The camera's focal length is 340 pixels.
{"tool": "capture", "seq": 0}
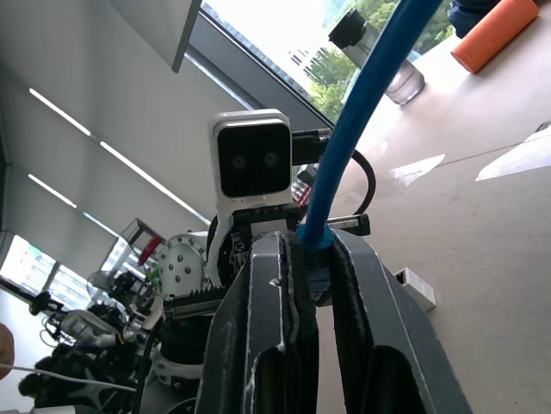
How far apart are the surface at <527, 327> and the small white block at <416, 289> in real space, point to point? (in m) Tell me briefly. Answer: About 0.082 m.
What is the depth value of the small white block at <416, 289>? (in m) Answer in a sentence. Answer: The depth is 0.282 m.
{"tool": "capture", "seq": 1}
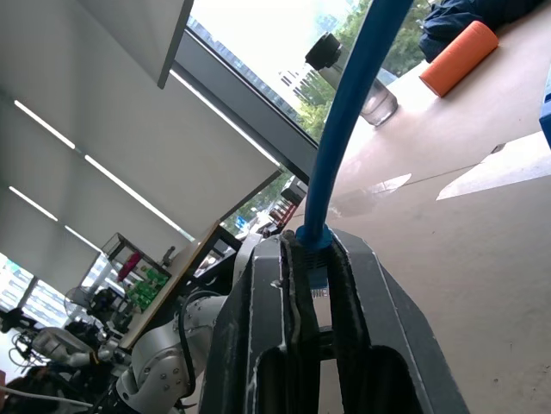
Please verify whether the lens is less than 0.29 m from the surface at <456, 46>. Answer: no
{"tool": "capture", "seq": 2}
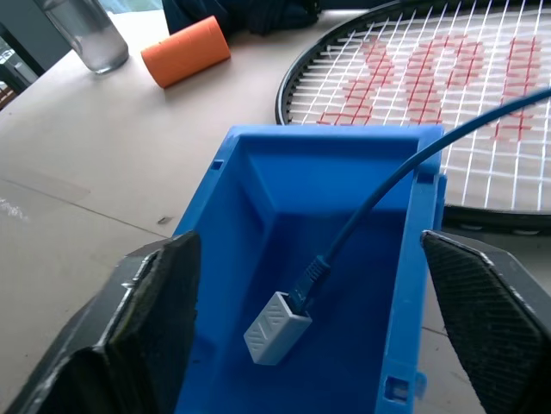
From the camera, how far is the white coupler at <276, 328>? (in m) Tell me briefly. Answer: 0.186 m from the camera.
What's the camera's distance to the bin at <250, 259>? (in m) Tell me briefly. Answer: About 0.235 m.
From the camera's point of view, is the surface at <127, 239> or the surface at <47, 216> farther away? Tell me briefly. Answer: Probably the surface at <47, 216>.
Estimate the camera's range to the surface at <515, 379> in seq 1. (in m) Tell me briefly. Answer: Looks like 0.172 m.
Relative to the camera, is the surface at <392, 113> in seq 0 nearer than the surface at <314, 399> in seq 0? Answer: no
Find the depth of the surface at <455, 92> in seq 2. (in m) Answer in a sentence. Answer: It's roughly 0.303 m from the lens.
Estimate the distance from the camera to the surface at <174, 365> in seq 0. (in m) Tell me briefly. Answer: About 0.260 m from the camera.
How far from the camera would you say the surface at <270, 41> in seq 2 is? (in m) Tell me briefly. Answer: Roughly 0.463 m from the viewpoint.
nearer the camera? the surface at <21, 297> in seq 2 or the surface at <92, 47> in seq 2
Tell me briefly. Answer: The surface at <21, 297> in seq 2.
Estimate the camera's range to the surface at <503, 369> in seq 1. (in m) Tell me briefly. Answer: Close to 0.180 m.
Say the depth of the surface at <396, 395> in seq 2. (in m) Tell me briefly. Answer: Somewhere near 0.117 m.
